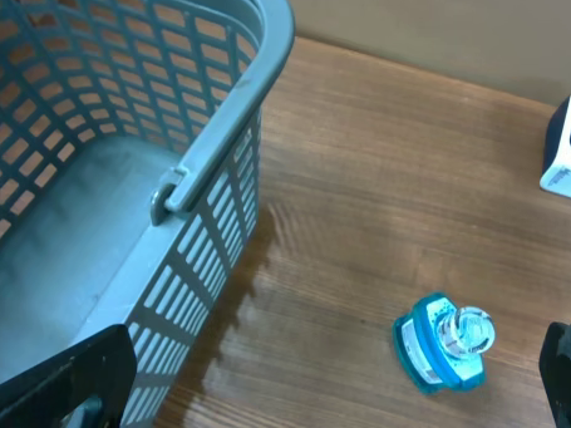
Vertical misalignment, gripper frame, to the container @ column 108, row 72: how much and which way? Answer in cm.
Up by 1.2 centimetres.
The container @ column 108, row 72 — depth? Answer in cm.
40.5 centimetres.
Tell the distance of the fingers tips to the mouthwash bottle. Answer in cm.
22.7 centimetres.
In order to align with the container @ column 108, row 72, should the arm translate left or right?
Left.
